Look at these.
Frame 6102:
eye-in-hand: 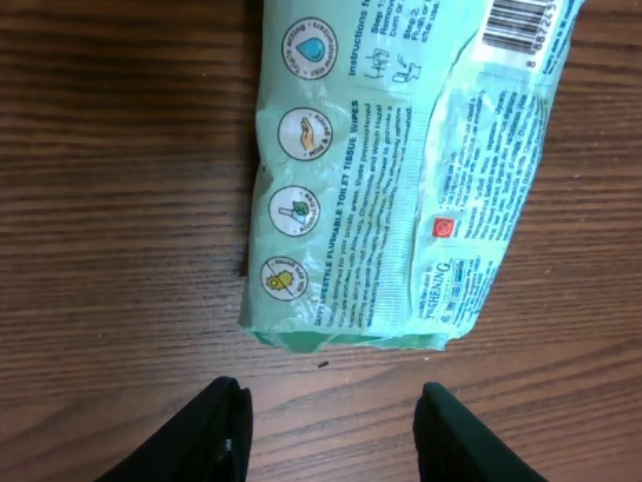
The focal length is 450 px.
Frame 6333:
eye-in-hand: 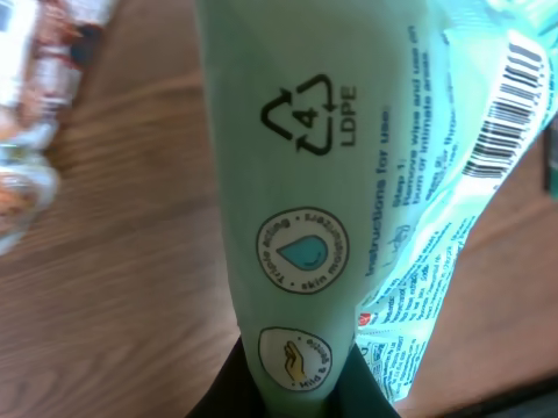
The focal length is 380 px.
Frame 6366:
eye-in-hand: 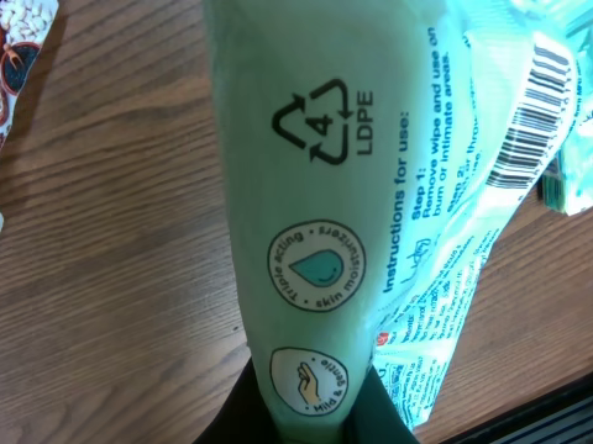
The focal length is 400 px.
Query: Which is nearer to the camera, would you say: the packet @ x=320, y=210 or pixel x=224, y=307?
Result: The packet @ x=320, y=210
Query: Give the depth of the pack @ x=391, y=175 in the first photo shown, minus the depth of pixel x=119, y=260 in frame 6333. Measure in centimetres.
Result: -14.5 centimetres
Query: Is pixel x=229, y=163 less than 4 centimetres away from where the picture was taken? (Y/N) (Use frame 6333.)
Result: N
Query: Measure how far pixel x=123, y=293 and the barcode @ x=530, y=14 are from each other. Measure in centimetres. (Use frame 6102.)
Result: 13.8 centimetres
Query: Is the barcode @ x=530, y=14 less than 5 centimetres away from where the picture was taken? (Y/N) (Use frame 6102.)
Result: N
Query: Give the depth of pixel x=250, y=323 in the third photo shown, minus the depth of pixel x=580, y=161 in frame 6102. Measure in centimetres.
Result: -8.4 centimetres
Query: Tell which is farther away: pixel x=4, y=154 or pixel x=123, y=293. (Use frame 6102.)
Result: Pixel x=123, y=293
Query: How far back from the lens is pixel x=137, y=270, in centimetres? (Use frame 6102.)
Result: 14.2 centimetres
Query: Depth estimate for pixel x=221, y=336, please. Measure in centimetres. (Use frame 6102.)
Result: 15.9 centimetres
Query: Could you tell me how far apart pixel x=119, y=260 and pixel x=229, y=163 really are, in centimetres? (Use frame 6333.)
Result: 23.2 centimetres
